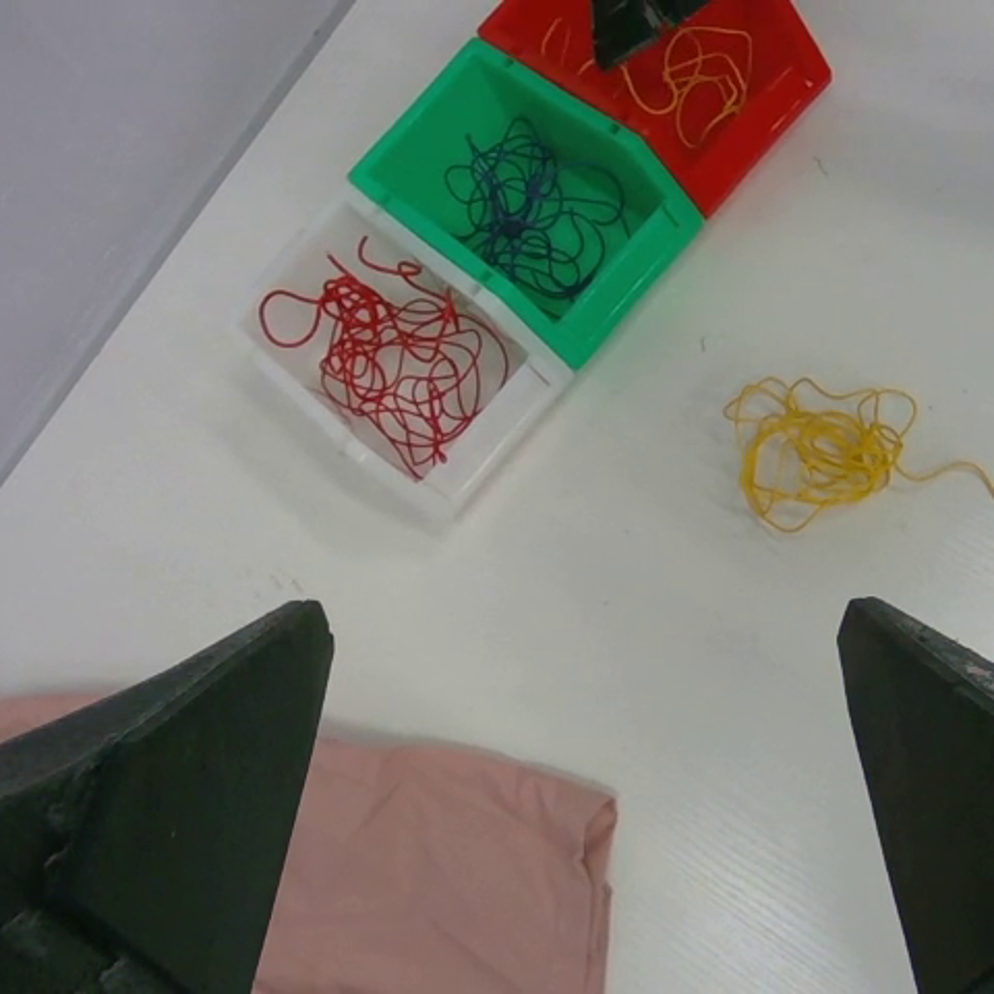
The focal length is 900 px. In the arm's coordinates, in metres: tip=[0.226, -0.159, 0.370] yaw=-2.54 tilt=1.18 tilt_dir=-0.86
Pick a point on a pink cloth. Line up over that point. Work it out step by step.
Pink cloth: pixel (442, 899)
Where the gripper would land: (766, 711)
Error right in the picture ≈ -0.182 m
Error up in the picture ≈ -0.098 m
Picture right, in the arm's axes = (cos(yaw), sin(yaw)) = (cos(-2.54), sin(-2.54)) = (-0.824, -0.566)
Picture up, in the arm's axes = (-sin(yaw), cos(yaw)) = (0.566, -0.824)
Move = error right × picture right + error up × picture up = -0.182 × (-0.824, -0.566) + (-0.098) × (0.566, -0.824) = (0.095, 0.184) m
New position = tip + move = (0.226, -0.159) + (0.095, 0.184) = (0.321, 0.025) m
Distance to move = √(0.095² + 0.184²) = 0.207 m
Lined up before the move (within 0.02 m)? 0.207 ≥ 0.02, so no
